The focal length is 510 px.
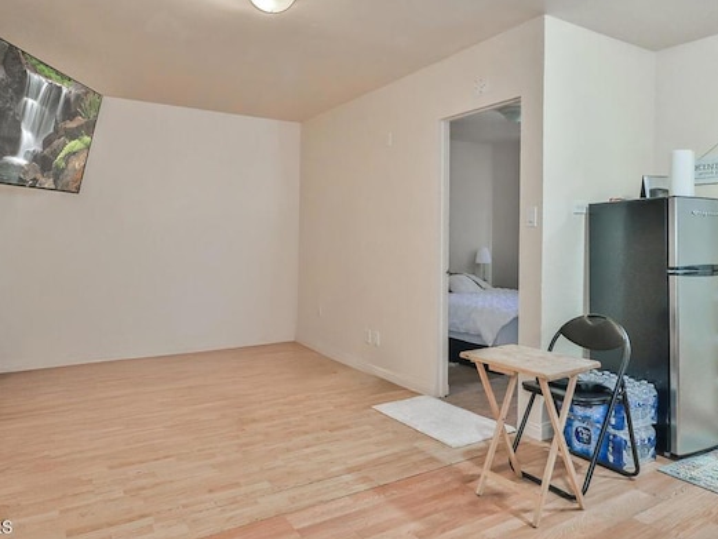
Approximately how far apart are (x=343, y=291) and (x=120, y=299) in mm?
2248

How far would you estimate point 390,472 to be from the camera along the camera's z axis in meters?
2.66

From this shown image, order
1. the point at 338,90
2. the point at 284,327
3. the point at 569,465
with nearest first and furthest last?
the point at 569,465 → the point at 338,90 → the point at 284,327

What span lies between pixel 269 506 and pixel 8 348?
3.58m

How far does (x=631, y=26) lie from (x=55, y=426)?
447 centimetres

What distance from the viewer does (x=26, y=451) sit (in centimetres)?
285

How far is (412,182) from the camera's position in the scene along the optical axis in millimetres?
4149

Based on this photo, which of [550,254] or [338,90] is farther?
[338,90]

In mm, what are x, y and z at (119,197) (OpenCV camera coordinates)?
(-2405, -721, 5032)

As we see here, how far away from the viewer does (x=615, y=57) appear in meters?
3.41

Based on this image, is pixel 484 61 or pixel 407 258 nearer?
pixel 484 61

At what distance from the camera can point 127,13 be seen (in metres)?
3.04

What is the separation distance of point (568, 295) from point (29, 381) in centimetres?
431

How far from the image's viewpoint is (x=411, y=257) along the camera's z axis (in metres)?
4.18

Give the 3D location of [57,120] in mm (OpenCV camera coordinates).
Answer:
(-1866, -921, 3087)

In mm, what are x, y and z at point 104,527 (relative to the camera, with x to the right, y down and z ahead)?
(-1062, 1073, 2116)

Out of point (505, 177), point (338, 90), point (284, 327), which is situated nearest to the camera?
point (338, 90)

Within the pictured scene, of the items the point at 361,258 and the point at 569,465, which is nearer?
the point at 569,465

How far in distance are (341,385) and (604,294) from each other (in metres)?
2.16

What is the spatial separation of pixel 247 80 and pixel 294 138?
1.63 m

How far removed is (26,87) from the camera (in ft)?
8.86

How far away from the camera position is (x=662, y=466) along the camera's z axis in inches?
109

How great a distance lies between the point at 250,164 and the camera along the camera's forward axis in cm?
569
